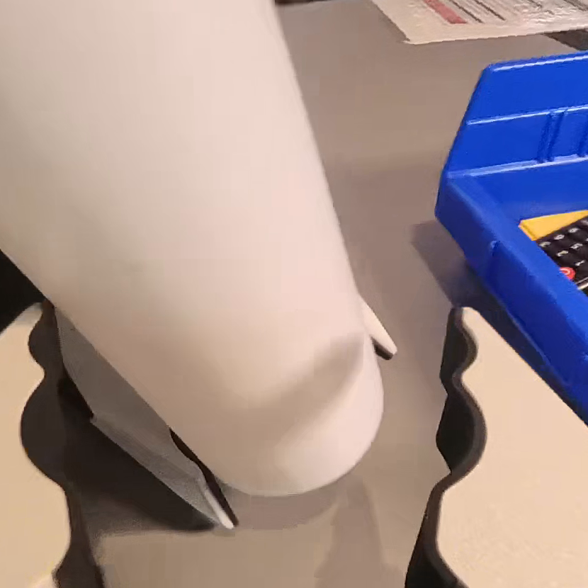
Tell me: the surface at (x=476, y=227) or the surface at (x=133, y=397), which is nearer the camera? Return JSON. Answer: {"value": "surface at (x=133, y=397)"}
How much is the distance from the surface at (x=537, y=291) to the surface at (x=476, y=227) (millimeters)? Return JSON. Answer: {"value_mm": 54}
Okay, the surface at (x=257, y=521) versus the surface at (x=537, y=291): which one's closer to the camera? Return JSON. Answer: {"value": "surface at (x=257, y=521)"}
Camera-to-surface at (x=66, y=286) range (millimeters)? Return JSON. Answer: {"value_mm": 111}
How far are the surface at (x=66, y=286) and the surface at (x=133, y=397) from each other (millimeters)? Return JSON. Answer: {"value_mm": 93}
